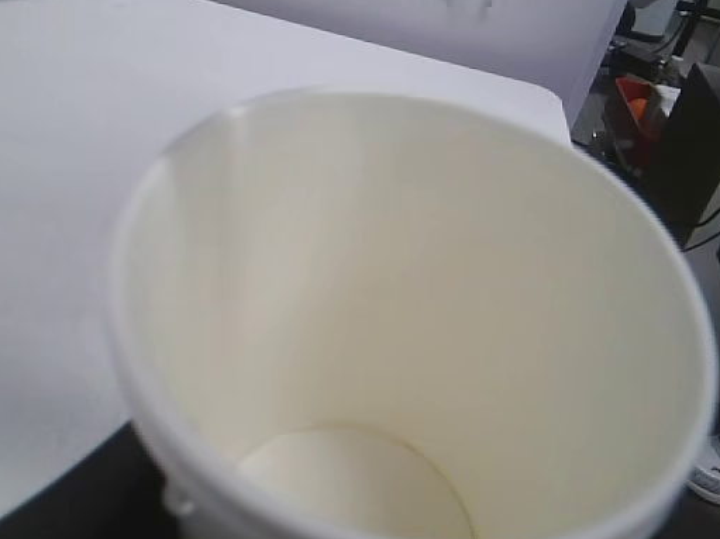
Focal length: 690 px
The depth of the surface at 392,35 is 72 cm.
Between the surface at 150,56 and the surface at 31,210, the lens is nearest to the surface at 31,210.
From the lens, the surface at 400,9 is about 70 cm away.
